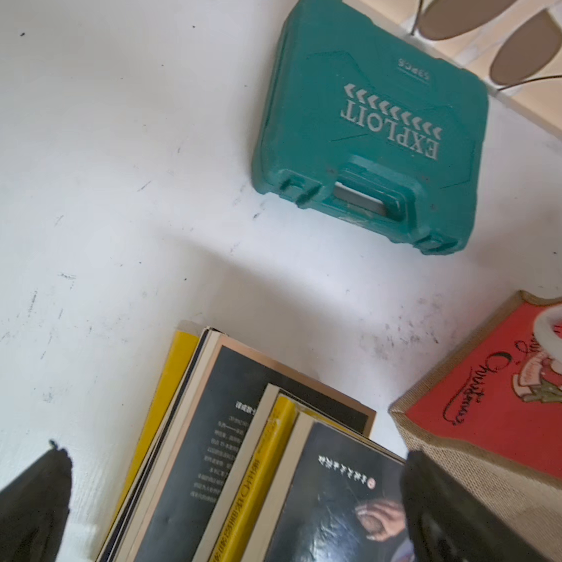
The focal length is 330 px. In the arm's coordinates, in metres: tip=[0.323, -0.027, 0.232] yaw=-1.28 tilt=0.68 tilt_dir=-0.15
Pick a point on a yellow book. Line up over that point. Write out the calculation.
Yellow book: at (249, 499)
Spot straight below the gripper: (156, 371)
Offset right in the image ≈ 0.041 m
Offset up in the image ≈ -0.055 m
Image right, in the arm's axes = (cos(yaw), sin(yaw)) = (cos(-1.28), sin(-1.28)) = (0.287, -0.958)
Image up, in the arm's axes = (-sin(yaw), cos(yaw)) = (0.958, 0.287)
Move = offset right × image right + offset up × image up = 0.041 × (0.287, -0.958) + (-0.055) × (0.958, 0.287) = (-0.041, -0.055) m
Goal = tip + move = (0.323, -0.027) + (-0.041, -0.055) = (0.282, -0.082) m
Length of the move = √((-0.041)² + (-0.055)²) = 0.069 m
Lined up before the move (within 0.02 m)? 0.069 ≥ 0.02, so no
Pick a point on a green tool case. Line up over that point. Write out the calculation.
Green tool case: at (375, 116)
Spot straight below the gripper: (156, 371)
Offset right in the image ≈ 0.197 m
Offset up in the image ≈ 0.230 m
Image right, in the arm's axes = (cos(yaw), sin(yaw)) = (cos(-1.28), sin(-1.28)) = (0.287, -0.958)
Image up, in the arm's axes = (-sin(yaw), cos(yaw)) = (0.958, 0.287)
Move = offset right × image right + offset up × image up = 0.197 × (0.287, -0.958) + 0.230 × (0.958, 0.287) = (0.277, -0.123) m
Goal = tip + move = (0.323, -0.027) + (0.277, -0.123) = (0.600, -0.150) m
Length of the move = √(0.277² + (-0.123)²) = 0.303 m
Lined up before the move (within 0.02 m)? 0.303 ≥ 0.02, so no
